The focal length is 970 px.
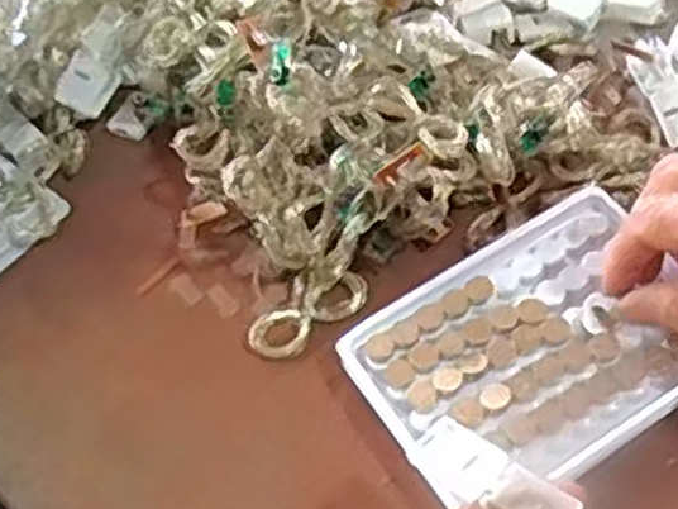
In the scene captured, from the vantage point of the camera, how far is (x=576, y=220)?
397mm

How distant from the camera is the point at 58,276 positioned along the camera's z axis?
44.9cm

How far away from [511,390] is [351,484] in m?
0.071

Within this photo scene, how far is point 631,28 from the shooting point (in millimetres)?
469

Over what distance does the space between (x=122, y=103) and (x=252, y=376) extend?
0.572ft

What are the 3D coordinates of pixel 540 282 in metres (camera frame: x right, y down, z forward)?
(0.080, 0.011, 0.383)

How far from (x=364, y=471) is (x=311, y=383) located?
4.5 centimetres

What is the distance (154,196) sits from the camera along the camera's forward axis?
46.9cm

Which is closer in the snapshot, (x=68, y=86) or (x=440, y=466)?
(x=440, y=466)

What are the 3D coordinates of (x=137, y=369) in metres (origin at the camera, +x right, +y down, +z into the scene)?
(-0.085, 0.048, 0.415)

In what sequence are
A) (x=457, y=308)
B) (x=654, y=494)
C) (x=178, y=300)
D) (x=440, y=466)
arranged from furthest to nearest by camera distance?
1. (x=178, y=300)
2. (x=457, y=308)
3. (x=654, y=494)
4. (x=440, y=466)

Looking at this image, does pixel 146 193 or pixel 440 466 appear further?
pixel 146 193

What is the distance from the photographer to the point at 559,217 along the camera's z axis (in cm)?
40.0

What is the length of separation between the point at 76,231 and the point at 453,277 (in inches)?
7.32

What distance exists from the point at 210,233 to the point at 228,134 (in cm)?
5.1

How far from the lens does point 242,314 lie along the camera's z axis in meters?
0.419

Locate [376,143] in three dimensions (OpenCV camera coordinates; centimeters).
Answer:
(1.6, -4.6, 40.2)

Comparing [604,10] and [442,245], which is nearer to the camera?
[442,245]

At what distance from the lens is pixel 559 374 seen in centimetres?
35.8

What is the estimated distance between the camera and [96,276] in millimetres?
447

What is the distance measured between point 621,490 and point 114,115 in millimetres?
304

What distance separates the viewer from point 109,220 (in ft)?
1.522

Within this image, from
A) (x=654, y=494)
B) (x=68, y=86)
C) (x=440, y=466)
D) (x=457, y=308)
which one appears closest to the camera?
(x=440, y=466)
